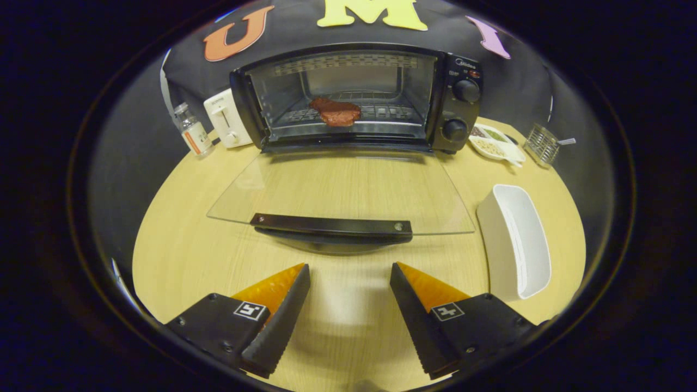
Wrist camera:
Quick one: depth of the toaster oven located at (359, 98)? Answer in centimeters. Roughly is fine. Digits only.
34
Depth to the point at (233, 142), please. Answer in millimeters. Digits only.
294
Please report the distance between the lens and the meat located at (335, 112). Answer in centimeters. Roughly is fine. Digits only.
23
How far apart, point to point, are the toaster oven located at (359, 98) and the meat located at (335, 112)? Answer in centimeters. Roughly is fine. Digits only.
17
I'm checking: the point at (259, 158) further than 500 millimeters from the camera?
no
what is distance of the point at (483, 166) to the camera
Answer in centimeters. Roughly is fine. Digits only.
24
